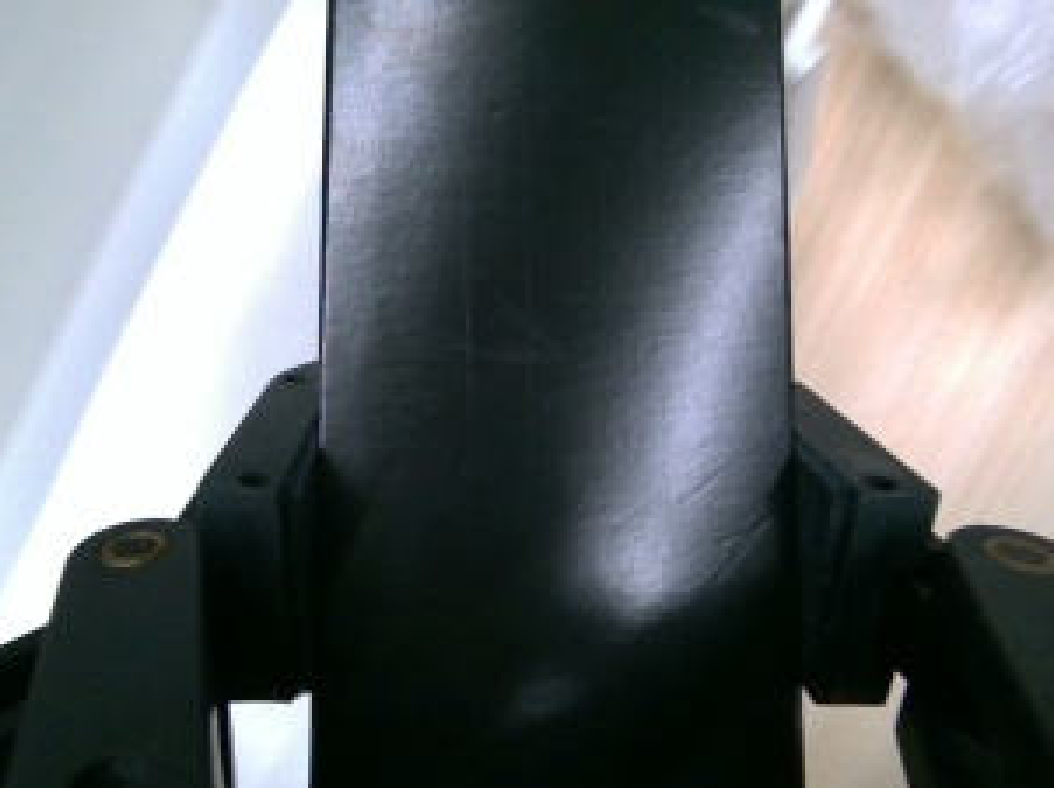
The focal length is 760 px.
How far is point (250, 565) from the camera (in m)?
0.078
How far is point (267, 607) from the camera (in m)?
0.079
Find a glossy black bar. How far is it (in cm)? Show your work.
Position in the image: (558, 621)
Opposite edges: (323, 418), (789, 418)
Span in the image = 789 - 323 = 466 px
Physical span: about 5.3 cm
Distance from the camera = focal length * physical span / span in the image = 760 * 5.3 / 466 = 8.6 cm
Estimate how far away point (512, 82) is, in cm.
9.0
